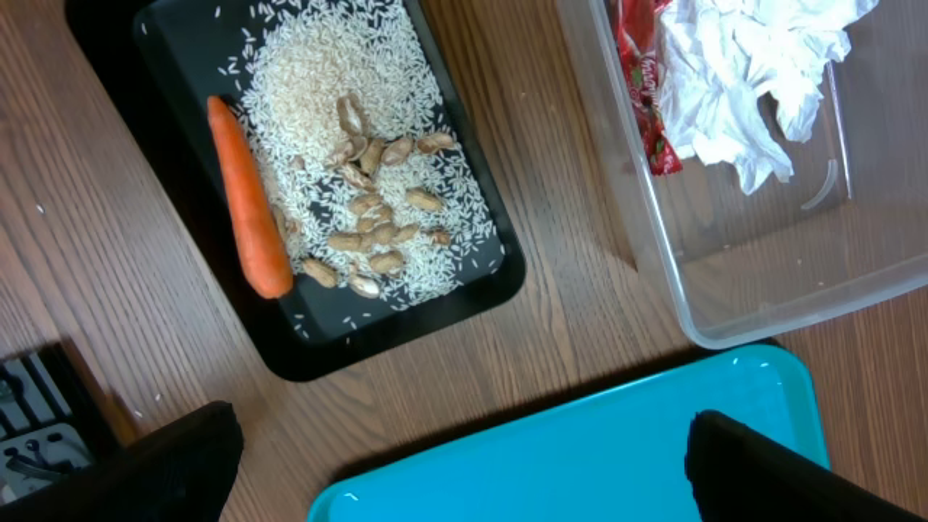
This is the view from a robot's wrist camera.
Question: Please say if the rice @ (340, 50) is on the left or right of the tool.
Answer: left

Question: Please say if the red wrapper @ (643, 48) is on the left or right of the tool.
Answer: right

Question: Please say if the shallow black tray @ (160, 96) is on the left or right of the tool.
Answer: left

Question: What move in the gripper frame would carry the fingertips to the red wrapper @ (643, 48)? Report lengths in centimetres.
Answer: 10.3 centimetres right, 6.4 centimetres up and 22.8 centimetres forward

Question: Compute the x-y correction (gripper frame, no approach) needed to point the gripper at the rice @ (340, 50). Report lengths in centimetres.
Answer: 8.0 centimetres left and 6.3 centimetres up

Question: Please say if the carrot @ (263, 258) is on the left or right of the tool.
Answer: left

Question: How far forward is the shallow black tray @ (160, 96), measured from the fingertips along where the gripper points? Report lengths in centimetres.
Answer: 24.5 centimetres

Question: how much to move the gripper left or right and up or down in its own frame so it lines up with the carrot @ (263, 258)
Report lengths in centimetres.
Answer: 13.4 centimetres left and 6.2 centimetres down

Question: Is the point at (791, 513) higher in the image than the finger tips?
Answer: no

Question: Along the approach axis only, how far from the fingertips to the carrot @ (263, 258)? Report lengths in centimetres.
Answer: 20.8 centimetres

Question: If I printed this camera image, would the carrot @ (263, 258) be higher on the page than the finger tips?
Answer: yes

